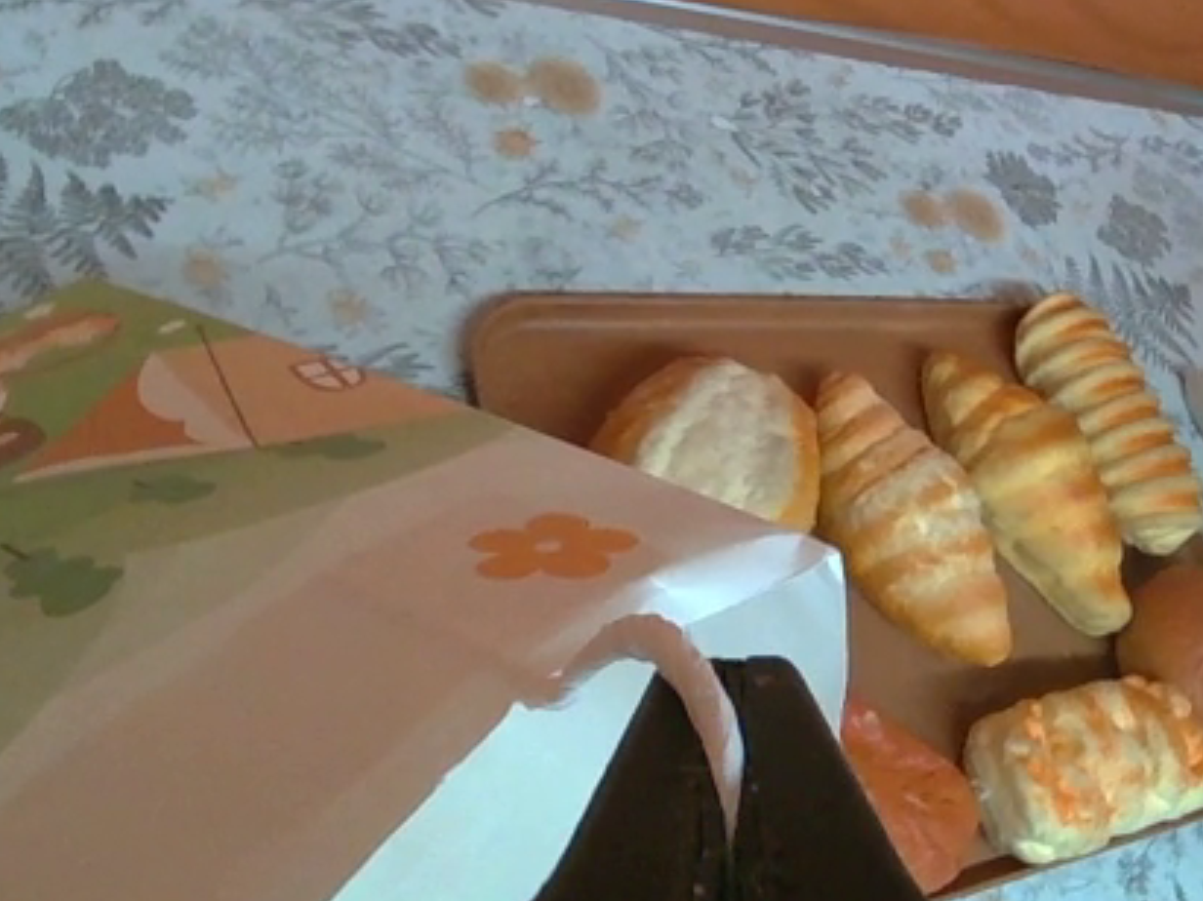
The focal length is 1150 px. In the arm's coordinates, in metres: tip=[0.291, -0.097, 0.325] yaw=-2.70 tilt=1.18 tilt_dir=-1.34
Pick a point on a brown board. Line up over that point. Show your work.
Brown board: pixel (554, 361)
Spot straight below the gripper: below the image
Offset right in the image ≈ 0.071 m
Offset up in the image ≈ 0.257 m
Image right, in the arm's axes = (cos(yaw), sin(yaw)) = (cos(-2.70), sin(-2.70)) = (-0.904, -0.427)
Image up, in the arm's axes = (-sin(yaw), cos(yaw)) = (0.427, -0.904)
Move = offset right × image right + offset up × image up = 0.071 × (-0.904, -0.427) + 0.257 × (0.427, -0.904) = (0.046, -0.263) m
Target = tip + move = (0.291, -0.097) + (0.046, -0.263) = (0.337, -0.360) m
Distance to move = √(0.046² + (-0.263)²) = 0.267 m
Lined up before moving (within 0.02 m)? 0.267 ≥ 0.02, so no
